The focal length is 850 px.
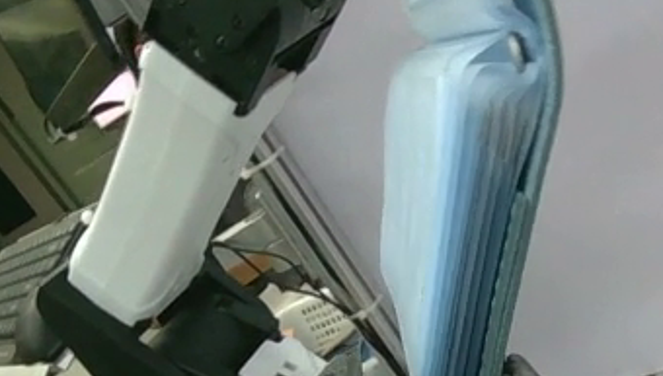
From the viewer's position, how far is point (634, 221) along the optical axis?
0.697 m

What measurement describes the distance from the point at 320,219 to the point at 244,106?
1.450ft

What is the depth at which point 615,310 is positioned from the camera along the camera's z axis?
0.744 meters

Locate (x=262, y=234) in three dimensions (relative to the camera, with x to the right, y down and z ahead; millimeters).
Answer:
(-64, 47, 827)

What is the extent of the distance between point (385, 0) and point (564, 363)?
381 mm

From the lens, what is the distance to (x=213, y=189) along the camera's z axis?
42.6cm

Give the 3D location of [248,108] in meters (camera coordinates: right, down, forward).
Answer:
(-0.035, -0.034, 0.381)

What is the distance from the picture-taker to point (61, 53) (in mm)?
739

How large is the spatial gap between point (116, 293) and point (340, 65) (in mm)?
334

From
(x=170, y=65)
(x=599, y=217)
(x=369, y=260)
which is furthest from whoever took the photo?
(x=369, y=260)

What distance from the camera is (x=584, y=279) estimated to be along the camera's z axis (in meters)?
0.742

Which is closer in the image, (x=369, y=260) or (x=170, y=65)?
(x=170, y=65)

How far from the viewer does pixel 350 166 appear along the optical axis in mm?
785

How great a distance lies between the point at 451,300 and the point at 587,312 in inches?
25.98

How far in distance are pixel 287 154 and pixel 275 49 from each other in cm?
45.0

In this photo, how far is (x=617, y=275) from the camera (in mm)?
726

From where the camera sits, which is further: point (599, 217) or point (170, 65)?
point (599, 217)

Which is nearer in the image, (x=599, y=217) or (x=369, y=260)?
(x=599, y=217)

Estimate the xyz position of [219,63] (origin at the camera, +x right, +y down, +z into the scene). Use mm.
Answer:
(-45, -51, 369)

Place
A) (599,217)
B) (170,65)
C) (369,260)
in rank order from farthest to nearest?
(369,260), (599,217), (170,65)

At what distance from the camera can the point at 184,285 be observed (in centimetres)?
48.5

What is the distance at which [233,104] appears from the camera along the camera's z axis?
15.01 inches

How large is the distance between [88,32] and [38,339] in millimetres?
227
